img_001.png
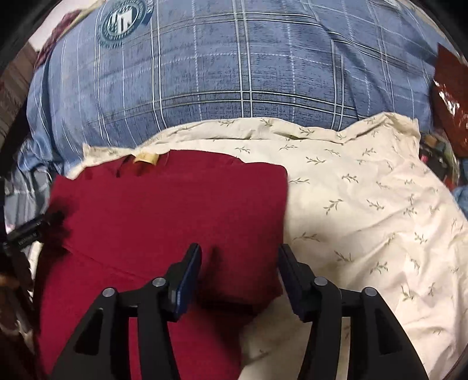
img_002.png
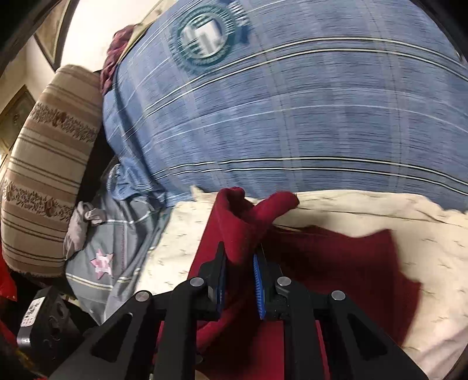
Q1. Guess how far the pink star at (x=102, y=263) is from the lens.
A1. 38.8 centimetres

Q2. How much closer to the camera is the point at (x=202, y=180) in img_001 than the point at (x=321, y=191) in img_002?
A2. 5.3 centimetres

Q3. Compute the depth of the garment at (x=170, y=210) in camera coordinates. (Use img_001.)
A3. 16.9 centimetres

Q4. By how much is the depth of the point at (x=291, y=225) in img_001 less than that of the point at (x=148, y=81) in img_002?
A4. 11.7 centimetres

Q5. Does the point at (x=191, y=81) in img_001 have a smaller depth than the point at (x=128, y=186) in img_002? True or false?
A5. true

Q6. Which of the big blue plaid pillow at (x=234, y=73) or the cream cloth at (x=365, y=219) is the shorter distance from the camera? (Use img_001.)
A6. the cream cloth

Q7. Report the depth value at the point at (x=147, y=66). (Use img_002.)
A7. 26.4 centimetres

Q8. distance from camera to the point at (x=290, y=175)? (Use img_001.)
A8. 21.3 centimetres

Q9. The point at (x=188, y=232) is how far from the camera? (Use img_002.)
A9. 36.6 centimetres

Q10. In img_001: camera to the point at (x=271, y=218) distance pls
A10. 15.3 centimetres

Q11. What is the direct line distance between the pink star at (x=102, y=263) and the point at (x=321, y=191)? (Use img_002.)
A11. 56.7 centimetres

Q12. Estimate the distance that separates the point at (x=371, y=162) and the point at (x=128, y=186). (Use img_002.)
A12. 58.2 centimetres

